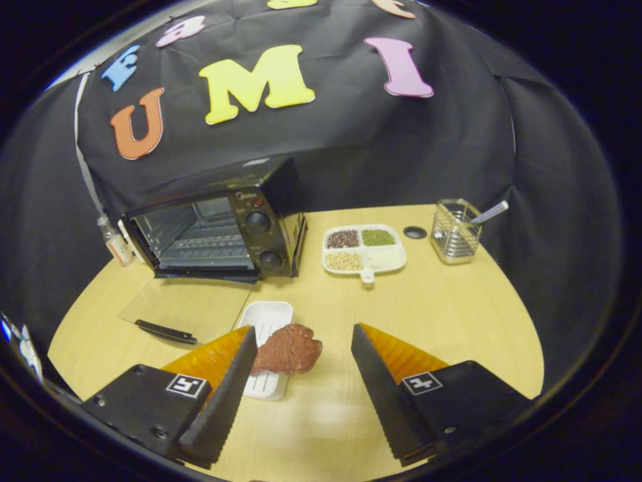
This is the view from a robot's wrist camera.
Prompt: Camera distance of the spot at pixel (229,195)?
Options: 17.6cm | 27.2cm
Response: 27.2cm

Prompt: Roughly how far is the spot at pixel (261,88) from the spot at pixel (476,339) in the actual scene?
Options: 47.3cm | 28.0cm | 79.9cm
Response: 79.9cm

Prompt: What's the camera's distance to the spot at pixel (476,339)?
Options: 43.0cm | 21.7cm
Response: 21.7cm

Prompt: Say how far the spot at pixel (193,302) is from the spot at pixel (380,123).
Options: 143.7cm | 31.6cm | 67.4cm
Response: 67.4cm

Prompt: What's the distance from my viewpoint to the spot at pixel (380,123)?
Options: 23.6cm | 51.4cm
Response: 51.4cm

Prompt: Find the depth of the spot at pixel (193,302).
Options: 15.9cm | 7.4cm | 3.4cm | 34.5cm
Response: 34.5cm

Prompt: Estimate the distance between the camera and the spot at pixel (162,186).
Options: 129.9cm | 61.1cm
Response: 61.1cm

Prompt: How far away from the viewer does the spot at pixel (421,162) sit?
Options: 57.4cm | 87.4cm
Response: 57.4cm

